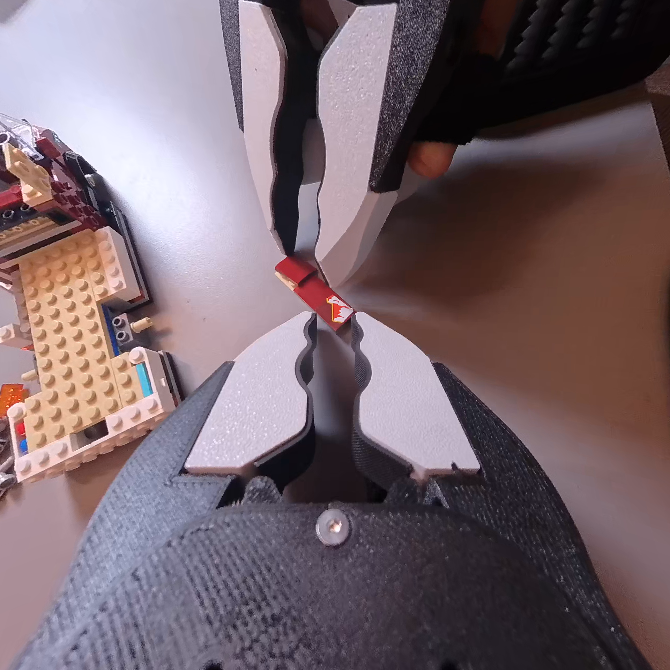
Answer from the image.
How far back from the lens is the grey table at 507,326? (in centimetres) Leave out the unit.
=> 14.5
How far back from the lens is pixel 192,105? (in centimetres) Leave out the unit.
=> 19.8
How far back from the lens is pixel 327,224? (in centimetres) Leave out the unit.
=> 11.2
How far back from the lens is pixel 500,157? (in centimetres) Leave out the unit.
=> 17.3
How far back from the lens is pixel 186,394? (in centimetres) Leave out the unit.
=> 14.3
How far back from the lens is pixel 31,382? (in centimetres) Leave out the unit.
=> 14.8
